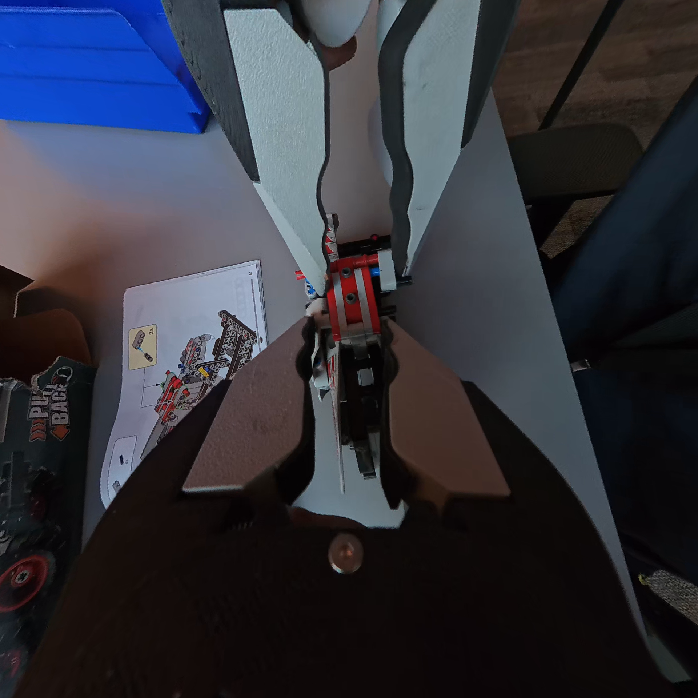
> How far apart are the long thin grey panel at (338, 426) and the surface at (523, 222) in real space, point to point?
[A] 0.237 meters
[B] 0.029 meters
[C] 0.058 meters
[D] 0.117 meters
[A] 0.237 meters
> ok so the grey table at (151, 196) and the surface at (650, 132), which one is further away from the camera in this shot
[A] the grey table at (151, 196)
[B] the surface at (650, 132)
[B] the surface at (650, 132)
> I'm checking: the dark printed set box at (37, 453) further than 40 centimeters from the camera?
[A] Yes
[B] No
[B] No
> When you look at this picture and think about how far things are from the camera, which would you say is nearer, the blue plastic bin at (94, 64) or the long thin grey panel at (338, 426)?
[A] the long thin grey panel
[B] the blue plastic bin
[A] the long thin grey panel
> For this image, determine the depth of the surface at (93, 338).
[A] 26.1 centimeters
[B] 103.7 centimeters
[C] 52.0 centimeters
[A] 26.1 centimeters
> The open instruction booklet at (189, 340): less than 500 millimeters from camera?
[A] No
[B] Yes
[B] Yes
